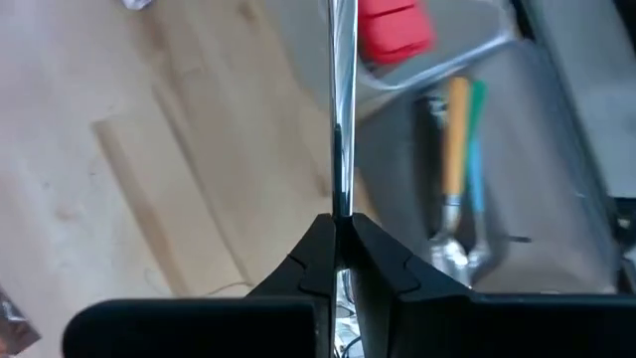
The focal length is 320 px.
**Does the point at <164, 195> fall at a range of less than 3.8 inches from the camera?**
no

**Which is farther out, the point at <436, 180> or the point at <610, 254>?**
the point at <610, 254>

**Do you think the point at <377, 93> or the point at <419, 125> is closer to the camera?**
the point at <377, 93>

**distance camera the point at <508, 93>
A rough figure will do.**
13 inches

